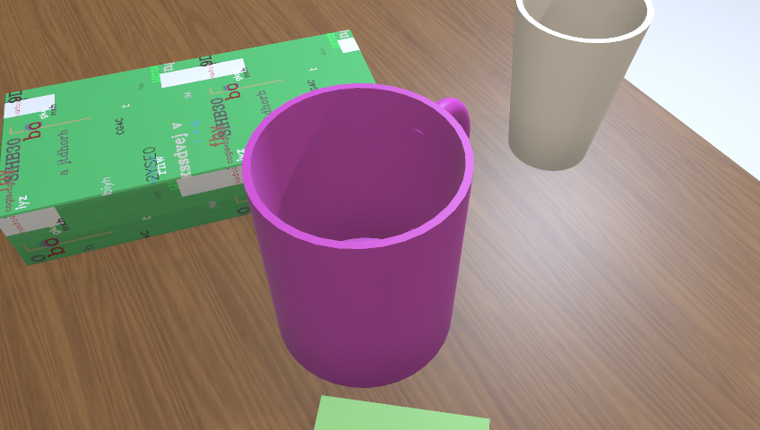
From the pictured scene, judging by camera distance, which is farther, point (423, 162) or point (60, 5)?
point (60, 5)

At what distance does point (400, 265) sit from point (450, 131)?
6.0 centimetres

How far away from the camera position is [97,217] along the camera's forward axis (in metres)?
0.321

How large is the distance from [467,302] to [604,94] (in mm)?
124

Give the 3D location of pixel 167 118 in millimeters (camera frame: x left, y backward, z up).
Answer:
(113, -346, 51)

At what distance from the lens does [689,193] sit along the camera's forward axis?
361mm

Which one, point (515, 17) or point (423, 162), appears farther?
point (515, 17)

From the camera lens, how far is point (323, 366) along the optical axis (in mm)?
281

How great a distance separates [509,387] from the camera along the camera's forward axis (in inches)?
11.34

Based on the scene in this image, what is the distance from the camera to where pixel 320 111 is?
0.875 ft

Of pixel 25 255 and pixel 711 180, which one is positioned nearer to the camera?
pixel 25 255

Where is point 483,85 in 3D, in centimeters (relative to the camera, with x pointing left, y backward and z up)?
(-6.7, -42.1, 8.3)

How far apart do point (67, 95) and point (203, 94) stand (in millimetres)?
75

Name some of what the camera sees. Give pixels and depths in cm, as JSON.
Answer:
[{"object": "cup", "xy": [568, 73], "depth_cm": 31.2}, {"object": "box", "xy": [149, 143], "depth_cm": 33.4}]

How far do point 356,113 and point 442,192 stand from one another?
0.049 meters

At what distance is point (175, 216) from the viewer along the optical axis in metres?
0.337

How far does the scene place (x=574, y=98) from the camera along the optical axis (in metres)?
0.324

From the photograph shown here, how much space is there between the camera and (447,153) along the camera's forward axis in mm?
260
